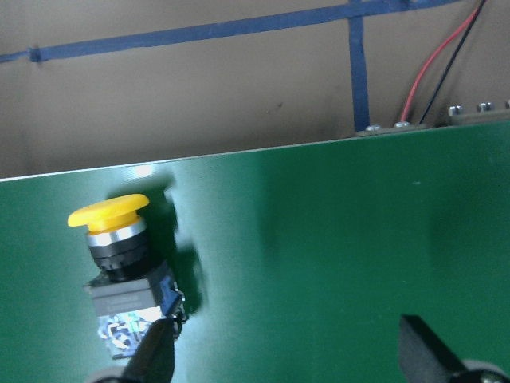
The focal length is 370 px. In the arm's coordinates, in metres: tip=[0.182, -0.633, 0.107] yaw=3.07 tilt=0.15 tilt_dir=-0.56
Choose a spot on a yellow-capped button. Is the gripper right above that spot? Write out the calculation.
Yellow-capped button: at (112, 215)
Going straight down, the gripper lands at: (289, 298)
Error right in the picture ≈ -0.085 m
Error up in the picture ≈ 0.048 m
Picture right, in the arm's axes = (cos(yaw), sin(yaw)) = (cos(3.07), sin(3.07)) = (-0.997, 0.072)
Picture up, in the arm's axes = (-sin(yaw), cos(yaw)) = (-0.072, -0.997)
Move = error right × picture right + error up × picture up = -0.085 × (-0.997, 0.072) + 0.048 × (-0.072, -0.997) = (0.081, -0.054) m
Goal = tip + move = (0.182, -0.633) + (0.081, -0.054) = (0.263, -0.687) m
Distance to move = √(0.081² + (-0.054)²) = 0.097 m
Lined up (within 0.02 m)? 0.097 ≥ 0.02, so no
